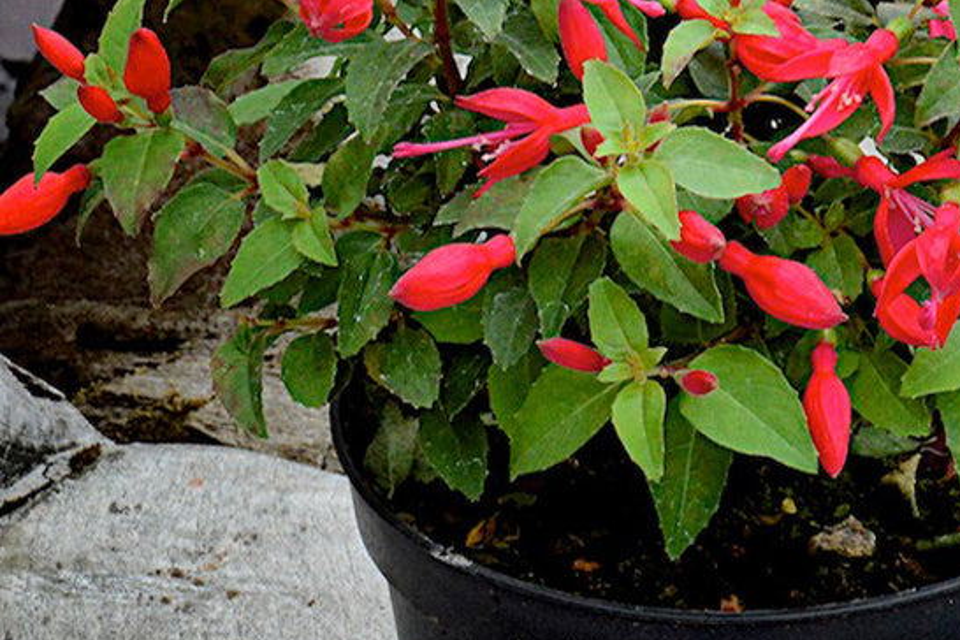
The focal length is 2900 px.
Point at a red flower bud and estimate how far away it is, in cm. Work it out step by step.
Location: (829, 410)
Endpoints: (821, 343), (834, 477)
Span in the image = √((834 - 821)² + (477 - 343)²) = 135 px
Physical span ≈ 2.7 cm
Distance from the camera = focal length · physical span / span in the image = 2900 · 2.7 / 135 = 58.0 cm
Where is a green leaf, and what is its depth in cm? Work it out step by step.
Location: (688, 484)
Endpoints: (677, 556), (683, 414)
Span in the image = √((683 - 677)² + (556 - 414)²) = 142 px
Physical span ≈ 2.9 cm
Distance from the camera = focal length · physical span / span in the image = 2900 · 2.9 / 142 = 59.2 cm
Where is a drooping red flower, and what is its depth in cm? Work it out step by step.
Location: (509, 138)
Endpoints: (394, 157), (589, 113)
Span in the image = √((589 - 394)² + (157 - 113)²) = 200 px
Physical span ≈ 3.9 cm
Distance from the camera = focal length · physical span / span in the image = 2900 · 3.9 / 200 = 56.5 cm
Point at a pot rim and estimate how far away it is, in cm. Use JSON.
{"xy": [786, 612], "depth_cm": 59.9}
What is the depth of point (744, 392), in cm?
57.6
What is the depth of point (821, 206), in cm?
61.3
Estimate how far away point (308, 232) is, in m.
0.600
